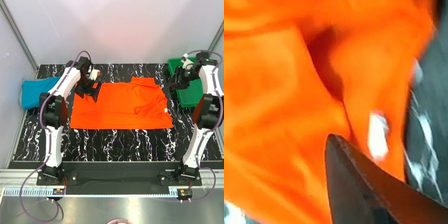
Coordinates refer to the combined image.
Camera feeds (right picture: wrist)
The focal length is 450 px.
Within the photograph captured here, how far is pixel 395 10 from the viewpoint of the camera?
0.842 feet

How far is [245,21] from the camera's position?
0.304 metres

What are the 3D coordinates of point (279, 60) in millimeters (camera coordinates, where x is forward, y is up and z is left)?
(295, 34, 37)

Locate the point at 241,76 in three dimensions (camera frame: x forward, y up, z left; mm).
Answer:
(319, 25, 68)

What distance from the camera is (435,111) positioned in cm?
27.7

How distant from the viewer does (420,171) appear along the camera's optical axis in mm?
299

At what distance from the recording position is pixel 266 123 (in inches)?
12.68

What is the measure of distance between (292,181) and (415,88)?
11.4cm

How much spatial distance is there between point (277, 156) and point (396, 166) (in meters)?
0.085

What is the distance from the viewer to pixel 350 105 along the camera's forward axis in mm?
294

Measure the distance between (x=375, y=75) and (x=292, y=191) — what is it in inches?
4.33

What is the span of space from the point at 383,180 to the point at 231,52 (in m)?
0.236

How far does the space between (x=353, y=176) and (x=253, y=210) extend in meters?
0.272

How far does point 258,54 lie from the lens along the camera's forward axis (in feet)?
0.996

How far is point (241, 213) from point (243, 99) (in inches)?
5.08

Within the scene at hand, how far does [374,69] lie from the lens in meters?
0.276

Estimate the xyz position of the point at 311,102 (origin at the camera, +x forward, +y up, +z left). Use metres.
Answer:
(0.299, 0.007, 0.017)

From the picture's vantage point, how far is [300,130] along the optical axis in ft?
1.033
